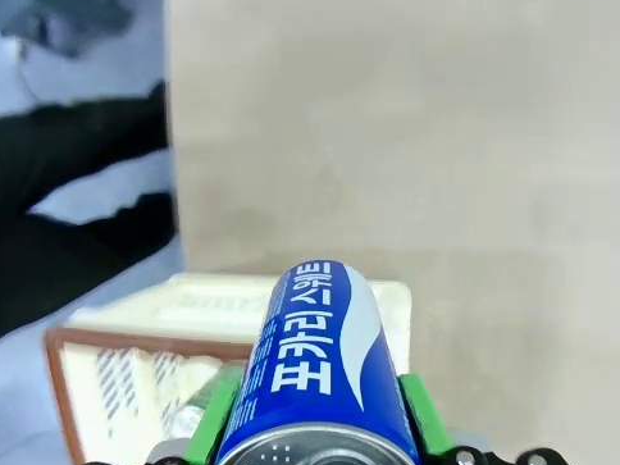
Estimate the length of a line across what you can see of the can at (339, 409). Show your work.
Physical span ≈ 4.4 cm
Edges: (232, 409), (405, 409)
Apparent span = 405 - 232 = 173 px
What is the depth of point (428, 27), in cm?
38.3
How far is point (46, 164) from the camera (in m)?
0.719
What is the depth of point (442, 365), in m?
0.445
